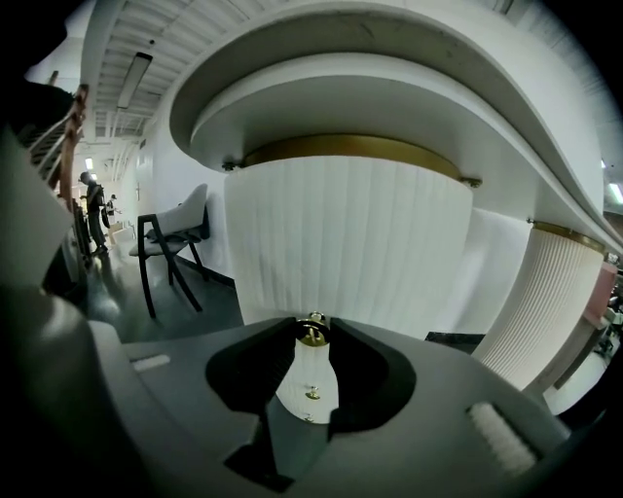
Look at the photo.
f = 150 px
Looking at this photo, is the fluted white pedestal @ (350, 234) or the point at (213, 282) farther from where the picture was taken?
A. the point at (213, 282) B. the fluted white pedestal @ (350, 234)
A. the point at (213, 282)

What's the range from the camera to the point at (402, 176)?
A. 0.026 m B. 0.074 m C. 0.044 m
B. 0.074 m

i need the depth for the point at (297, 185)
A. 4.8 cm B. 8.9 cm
B. 8.9 cm

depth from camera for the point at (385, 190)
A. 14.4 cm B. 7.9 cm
B. 7.9 cm

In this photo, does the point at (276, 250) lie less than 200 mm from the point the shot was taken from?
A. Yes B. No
A. Yes

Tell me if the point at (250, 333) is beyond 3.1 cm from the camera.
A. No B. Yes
B. Yes

